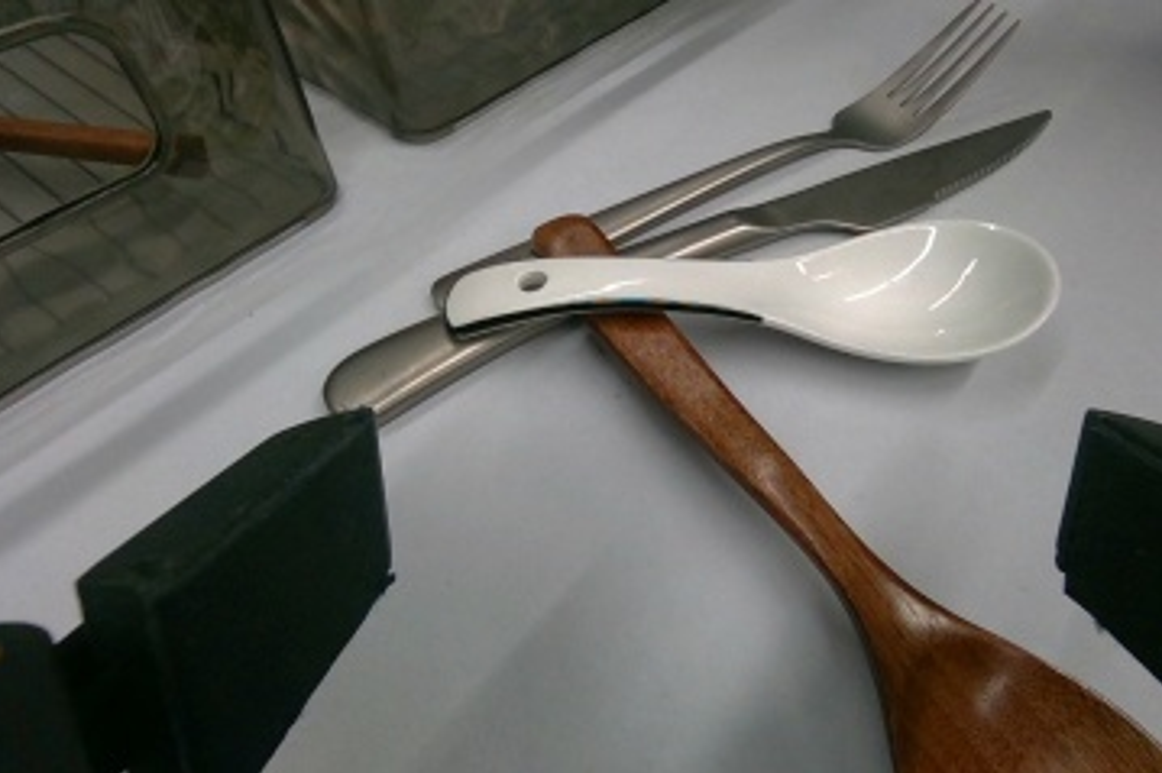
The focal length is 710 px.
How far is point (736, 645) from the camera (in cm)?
12.5
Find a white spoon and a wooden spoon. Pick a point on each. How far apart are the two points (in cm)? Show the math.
White spoon: pixel (930, 292), depth: about 16.3 cm
Wooden spoon: pixel (985, 713), depth: about 10.5 cm
Difference across the image: about 7.2 cm
Depth difference = 16.3 - 10.5 = 5.8 cm
Straight-line distance = sqrt(difference across the image^2 + depth difference^2) = sqrt(7.2^2 + 5.8^2) = 9.2 cm
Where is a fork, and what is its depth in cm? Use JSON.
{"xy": [914, 95], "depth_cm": 22.9}
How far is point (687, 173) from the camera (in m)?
0.202
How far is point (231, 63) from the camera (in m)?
0.146
